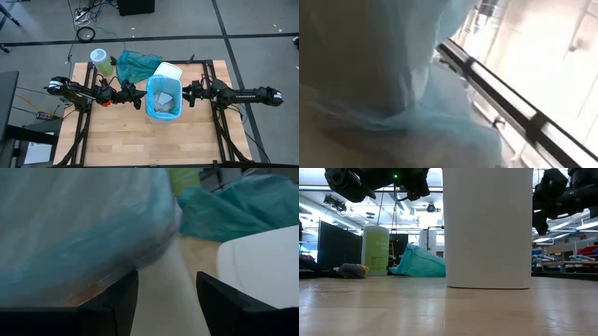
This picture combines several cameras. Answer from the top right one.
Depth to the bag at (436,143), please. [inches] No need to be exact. Approximately 4 in.
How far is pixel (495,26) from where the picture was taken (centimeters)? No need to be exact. 415 cm, roughly.
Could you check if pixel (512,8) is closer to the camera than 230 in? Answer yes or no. Yes
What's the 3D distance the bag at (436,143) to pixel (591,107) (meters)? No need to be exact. About 2.83 m apart.
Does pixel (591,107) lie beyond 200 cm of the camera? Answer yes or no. Yes
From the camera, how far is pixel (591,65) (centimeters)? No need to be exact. 284 cm from the camera.
